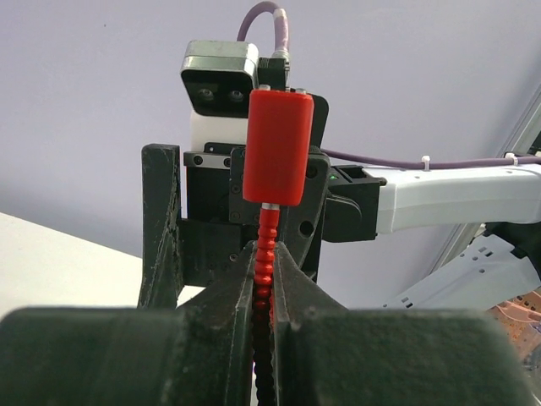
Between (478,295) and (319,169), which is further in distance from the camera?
(478,295)

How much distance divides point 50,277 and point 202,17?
49.3 centimetres

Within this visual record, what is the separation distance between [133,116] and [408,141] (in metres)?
0.53

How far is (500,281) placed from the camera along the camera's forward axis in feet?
1.11

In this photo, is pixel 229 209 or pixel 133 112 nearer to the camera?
pixel 229 209

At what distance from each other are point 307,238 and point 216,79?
0.10 m

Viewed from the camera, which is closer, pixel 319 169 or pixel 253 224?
pixel 319 169

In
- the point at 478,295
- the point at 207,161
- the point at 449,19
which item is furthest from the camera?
the point at 449,19

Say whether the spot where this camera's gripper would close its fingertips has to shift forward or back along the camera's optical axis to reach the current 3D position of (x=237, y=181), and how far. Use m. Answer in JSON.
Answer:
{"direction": "forward", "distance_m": 0.056}

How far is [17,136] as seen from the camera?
613mm

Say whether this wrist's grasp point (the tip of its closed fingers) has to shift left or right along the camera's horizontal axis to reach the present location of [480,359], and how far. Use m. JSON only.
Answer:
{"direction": "right", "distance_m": 0.024}

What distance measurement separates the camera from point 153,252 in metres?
0.18

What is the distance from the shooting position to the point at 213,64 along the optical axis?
0.18m

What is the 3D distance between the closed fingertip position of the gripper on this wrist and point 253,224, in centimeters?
6.4

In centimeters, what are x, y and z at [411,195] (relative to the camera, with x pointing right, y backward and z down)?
(12.7, -29.9, -1.1)

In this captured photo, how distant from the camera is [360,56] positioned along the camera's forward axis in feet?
1.92

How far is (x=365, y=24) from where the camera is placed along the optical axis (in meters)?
0.57

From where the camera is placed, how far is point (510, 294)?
34.2 cm

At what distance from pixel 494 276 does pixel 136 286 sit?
0.52 meters

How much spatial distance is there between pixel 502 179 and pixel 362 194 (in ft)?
0.46

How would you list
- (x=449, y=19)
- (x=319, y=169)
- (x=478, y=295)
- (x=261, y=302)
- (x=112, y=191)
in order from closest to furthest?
(x=261, y=302)
(x=319, y=169)
(x=478, y=295)
(x=449, y=19)
(x=112, y=191)

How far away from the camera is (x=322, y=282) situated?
731mm

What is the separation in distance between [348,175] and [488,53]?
483 mm

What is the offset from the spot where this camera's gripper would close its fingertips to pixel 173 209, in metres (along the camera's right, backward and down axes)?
(-0.054, -0.045, -0.018)

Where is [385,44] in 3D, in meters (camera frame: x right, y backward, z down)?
(0.200, -0.578, -0.290)

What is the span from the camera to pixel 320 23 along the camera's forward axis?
1.861 ft

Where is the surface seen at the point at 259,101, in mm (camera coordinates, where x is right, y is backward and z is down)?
(-4, -94, -30)
